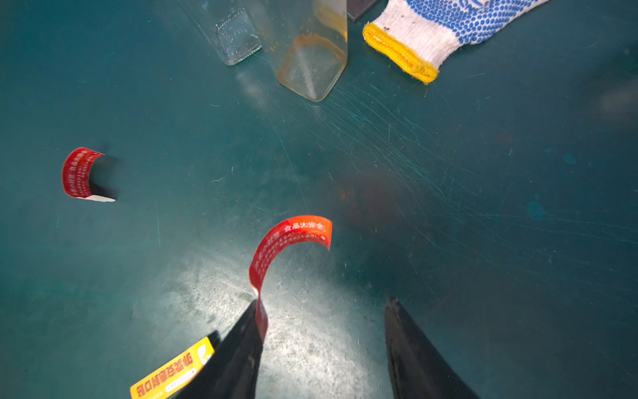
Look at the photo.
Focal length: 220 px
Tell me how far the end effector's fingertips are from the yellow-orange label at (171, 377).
I estimate 0.17 m.
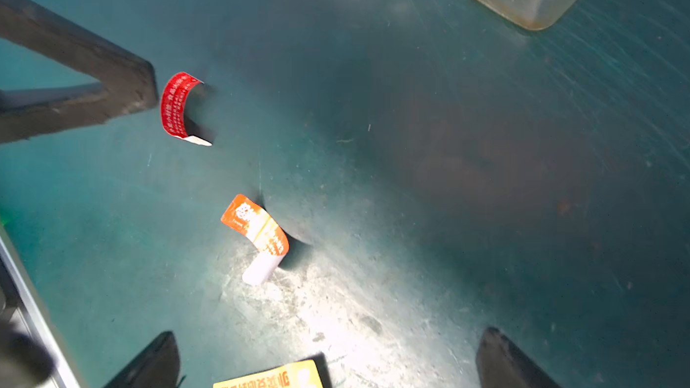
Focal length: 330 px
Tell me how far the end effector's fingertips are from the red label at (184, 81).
I estimate 0.22 m.
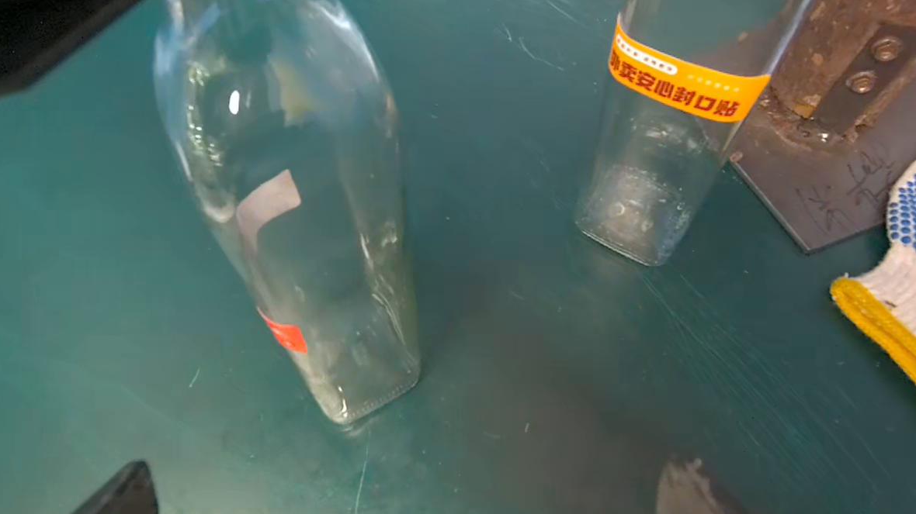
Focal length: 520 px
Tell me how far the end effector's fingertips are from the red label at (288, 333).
I estimate 0.08 m.
